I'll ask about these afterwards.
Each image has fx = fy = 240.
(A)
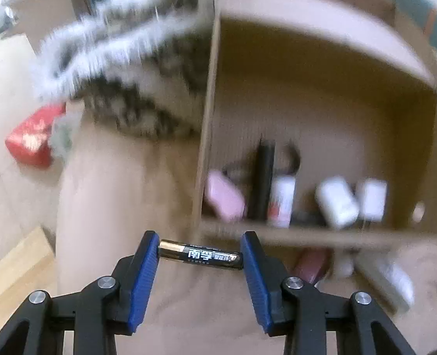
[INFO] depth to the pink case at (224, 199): 23.6 centimeters.
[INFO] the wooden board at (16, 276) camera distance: 45.6 centimeters.
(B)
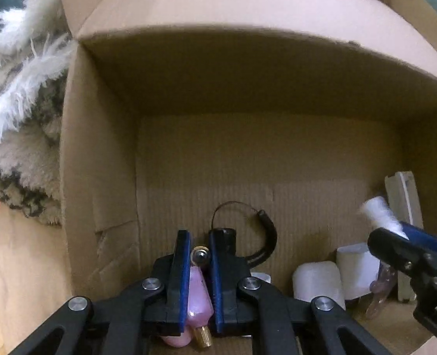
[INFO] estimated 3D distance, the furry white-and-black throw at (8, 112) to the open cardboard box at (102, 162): 11.1 centimeters.
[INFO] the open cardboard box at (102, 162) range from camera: 10.6 centimeters.
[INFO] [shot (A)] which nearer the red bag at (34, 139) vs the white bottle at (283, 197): The white bottle.
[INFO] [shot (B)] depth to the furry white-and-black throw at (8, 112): 12.4 centimeters.
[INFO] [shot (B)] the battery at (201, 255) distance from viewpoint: 16.9 centimeters.
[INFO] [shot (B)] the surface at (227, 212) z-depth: 17.9 centimeters.
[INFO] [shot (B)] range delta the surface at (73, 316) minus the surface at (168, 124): -12.4 centimeters.
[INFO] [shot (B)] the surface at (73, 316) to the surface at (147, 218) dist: 11.9 centimeters.
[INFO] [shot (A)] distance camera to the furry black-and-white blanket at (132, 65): 23.5 centimeters.
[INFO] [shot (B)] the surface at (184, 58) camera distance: 10.0 centimeters.
